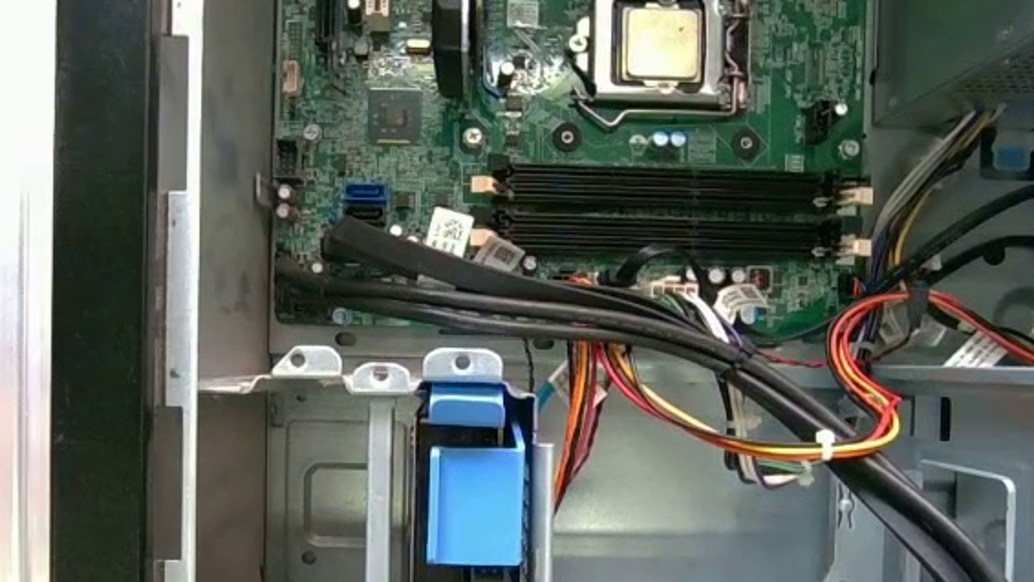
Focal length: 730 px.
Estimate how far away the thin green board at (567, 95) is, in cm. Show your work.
Physical size ≈ 23.6 cm
Opposite edges: (301, 95), (862, 95)
Apparent size = 862 - 301 = 561 px
Depth = focal length · physical size / apparent size = 730 · 23.6 / 561 = 30.7 cm
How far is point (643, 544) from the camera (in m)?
0.32
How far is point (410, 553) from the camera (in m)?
0.17
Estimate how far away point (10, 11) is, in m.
0.31
